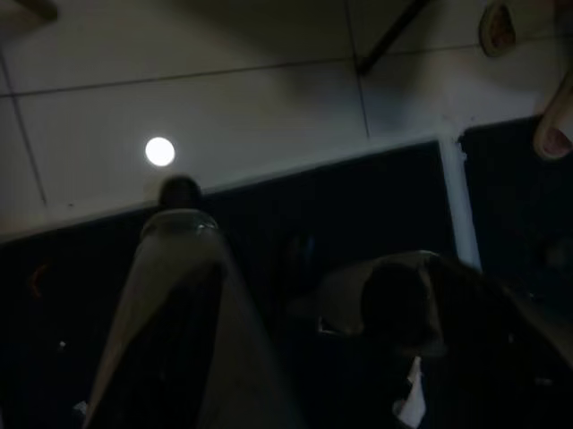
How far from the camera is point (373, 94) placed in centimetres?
71.5

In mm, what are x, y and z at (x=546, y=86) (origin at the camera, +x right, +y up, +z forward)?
(621, 307, 879)

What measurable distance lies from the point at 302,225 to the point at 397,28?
0.371 m

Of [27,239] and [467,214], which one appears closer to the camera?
[27,239]

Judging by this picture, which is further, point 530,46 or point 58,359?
point 530,46

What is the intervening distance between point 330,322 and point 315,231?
0.238 metres

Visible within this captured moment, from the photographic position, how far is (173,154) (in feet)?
1.964

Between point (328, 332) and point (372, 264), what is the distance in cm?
12.9

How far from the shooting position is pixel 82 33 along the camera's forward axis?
1.817 feet

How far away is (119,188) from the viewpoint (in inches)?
22.61

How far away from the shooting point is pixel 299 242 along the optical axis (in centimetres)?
64.0

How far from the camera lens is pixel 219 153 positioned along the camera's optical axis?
621mm

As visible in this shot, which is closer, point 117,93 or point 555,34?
point 117,93

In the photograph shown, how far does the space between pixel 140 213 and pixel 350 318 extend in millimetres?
369

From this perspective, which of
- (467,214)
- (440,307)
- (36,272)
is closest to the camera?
(440,307)

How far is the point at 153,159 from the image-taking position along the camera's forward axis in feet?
1.934

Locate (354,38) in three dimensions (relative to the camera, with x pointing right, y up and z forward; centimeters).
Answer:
(12.3, 33.3, 69.5)

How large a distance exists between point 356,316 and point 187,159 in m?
0.377

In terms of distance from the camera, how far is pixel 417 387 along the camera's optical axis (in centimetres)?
70.8

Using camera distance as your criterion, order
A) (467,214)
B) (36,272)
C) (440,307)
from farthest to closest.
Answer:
(467,214) → (36,272) → (440,307)

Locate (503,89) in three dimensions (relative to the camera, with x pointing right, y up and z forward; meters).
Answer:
(0.493, 0.284, 0.837)

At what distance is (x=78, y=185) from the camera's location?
55.6cm

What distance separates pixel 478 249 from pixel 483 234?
36mm
